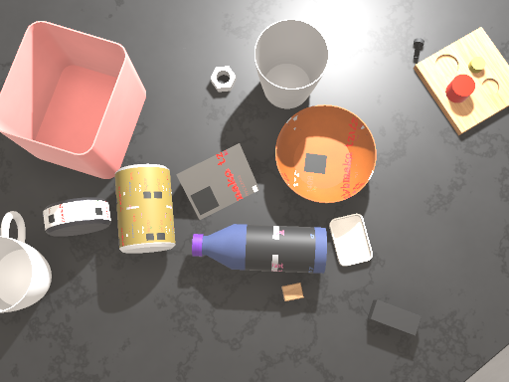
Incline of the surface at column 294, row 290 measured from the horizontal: 0 degrees
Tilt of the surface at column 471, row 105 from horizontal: 0 degrees
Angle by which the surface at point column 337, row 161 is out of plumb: 90 degrees
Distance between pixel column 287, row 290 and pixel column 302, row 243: 7.5 cm
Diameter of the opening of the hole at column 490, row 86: 2.5 cm
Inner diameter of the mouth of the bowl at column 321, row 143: 13.4 cm
